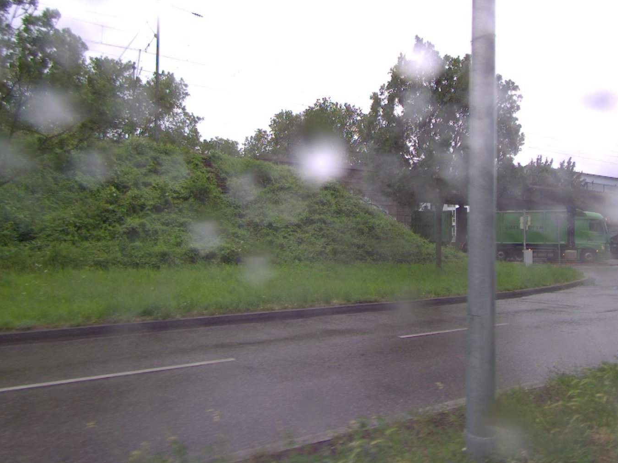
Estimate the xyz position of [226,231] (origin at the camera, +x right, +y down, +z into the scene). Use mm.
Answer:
(-3354, 2, 18260)

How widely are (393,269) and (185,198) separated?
979 centimetres

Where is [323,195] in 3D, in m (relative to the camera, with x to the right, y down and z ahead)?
(0.79, -1.84, 24.35)

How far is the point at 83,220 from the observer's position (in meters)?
16.4

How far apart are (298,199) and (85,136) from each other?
12.0 meters

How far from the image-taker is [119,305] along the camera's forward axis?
891 cm

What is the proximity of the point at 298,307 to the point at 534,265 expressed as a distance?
47.2 feet

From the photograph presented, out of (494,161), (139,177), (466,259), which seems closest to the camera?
(466,259)

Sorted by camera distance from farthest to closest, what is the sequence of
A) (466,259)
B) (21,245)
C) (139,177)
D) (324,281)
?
(139,177) > (21,245) > (324,281) > (466,259)

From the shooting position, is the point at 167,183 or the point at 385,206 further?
the point at 385,206

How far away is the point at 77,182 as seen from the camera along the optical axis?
18.7 m

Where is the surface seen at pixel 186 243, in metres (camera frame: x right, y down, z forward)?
(-4.32, 0.40, 16.02)

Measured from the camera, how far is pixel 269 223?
20.6 m

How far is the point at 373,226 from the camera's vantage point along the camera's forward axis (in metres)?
23.7

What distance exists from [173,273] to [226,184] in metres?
9.44

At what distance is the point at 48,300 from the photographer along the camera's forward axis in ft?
30.7

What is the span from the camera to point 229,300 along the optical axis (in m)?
9.83

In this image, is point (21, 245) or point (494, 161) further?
point (494, 161)

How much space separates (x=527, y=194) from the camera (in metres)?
43.7

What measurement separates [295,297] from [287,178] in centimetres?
1486

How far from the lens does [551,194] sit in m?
45.7

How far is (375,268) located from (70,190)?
12.7m

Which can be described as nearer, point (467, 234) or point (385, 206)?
point (467, 234)
